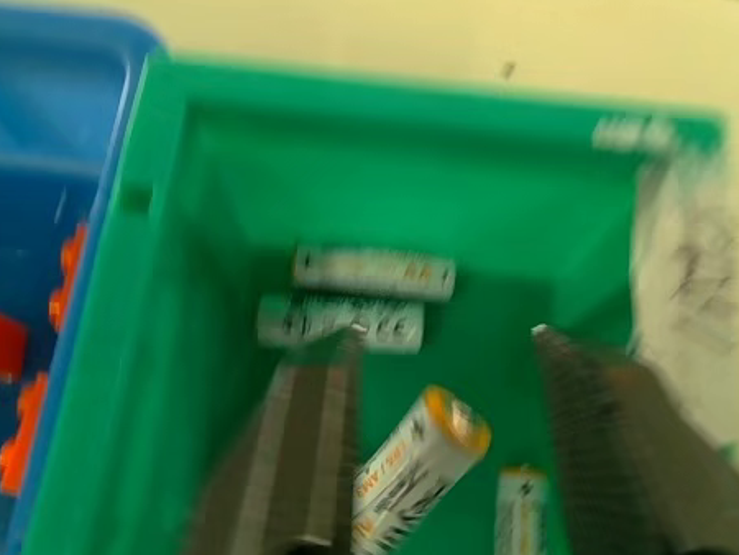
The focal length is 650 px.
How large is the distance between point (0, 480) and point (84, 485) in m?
0.09

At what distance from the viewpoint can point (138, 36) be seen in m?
0.16

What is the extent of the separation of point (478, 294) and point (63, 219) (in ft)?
0.44

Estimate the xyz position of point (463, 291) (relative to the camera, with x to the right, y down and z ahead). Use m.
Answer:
(0.030, 0.005, 0.205)

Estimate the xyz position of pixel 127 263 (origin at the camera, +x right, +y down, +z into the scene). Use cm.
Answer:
(-4.8, -0.3, 12.6)

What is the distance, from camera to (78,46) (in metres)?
0.16

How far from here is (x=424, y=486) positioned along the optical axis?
0.521ft

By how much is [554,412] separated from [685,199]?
0.232 feet

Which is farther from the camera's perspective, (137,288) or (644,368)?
(137,288)

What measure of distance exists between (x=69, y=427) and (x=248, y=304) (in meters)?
0.09

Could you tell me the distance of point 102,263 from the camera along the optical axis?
0.411ft

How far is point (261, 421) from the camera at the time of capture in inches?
2.68

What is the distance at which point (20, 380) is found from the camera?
0.19 metres

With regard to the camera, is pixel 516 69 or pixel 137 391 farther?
pixel 516 69

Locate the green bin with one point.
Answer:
[192, 385]

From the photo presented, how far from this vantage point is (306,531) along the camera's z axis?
5.7 centimetres

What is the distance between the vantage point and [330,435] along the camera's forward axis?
0.07m

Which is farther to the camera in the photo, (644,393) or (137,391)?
(137,391)
